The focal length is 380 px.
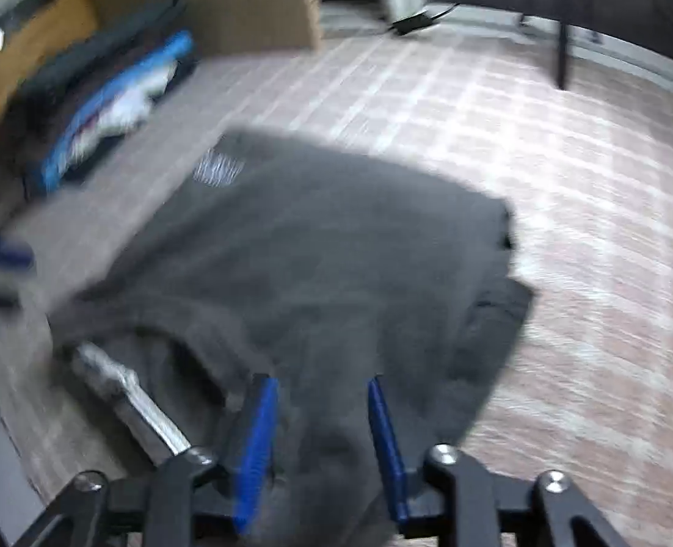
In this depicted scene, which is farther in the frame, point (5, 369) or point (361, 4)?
point (361, 4)

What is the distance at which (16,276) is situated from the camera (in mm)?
314

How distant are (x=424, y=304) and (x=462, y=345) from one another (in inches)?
1.14

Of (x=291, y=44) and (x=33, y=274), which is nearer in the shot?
(x=33, y=274)

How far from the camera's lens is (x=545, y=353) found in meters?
0.162

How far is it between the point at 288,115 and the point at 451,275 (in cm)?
23.5

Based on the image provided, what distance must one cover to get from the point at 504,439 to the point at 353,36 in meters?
0.501

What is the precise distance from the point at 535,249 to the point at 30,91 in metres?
0.577

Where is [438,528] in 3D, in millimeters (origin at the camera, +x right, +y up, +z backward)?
(21, -51, -61)

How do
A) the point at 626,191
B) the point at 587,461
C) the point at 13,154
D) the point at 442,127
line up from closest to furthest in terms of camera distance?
the point at 587,461 < the point at 626,191 < the point at 442,127 < the point at 13,154

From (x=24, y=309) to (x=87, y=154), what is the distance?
0.790 feet

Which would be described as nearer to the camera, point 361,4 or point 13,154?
point 13,154

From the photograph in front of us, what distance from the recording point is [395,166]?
0.250m

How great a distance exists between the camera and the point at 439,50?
1.213ft

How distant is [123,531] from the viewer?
0.052 metres

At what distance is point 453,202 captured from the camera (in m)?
0.224

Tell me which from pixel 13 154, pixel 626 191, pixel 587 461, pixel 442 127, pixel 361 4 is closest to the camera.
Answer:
pixel 587 461

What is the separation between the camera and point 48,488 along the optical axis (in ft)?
0.532

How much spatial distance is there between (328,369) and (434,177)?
14.4 centimetres

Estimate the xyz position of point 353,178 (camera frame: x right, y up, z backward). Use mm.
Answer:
(12, 64, -251)

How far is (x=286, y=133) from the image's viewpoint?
0.318 metres

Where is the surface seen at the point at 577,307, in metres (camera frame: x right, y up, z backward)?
(0.128, -0.017, -0.170)

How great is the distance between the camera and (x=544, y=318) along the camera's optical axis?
17.2cm
